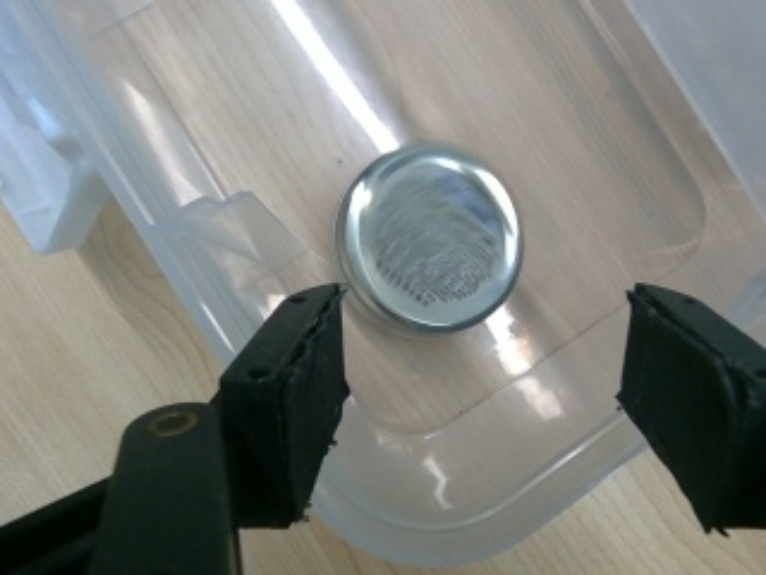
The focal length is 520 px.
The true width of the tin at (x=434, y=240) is 7.2 cm.
